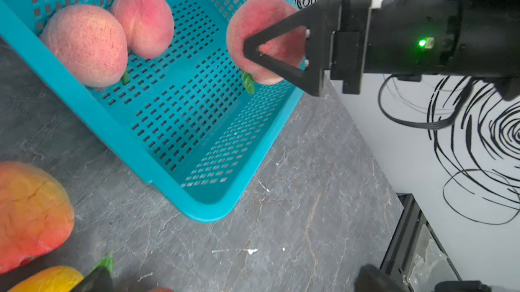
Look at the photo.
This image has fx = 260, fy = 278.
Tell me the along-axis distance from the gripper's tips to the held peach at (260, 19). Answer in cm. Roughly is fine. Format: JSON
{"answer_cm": 19}
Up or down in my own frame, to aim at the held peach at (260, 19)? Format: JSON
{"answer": "up"}
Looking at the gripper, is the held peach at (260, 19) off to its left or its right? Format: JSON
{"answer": "right"}
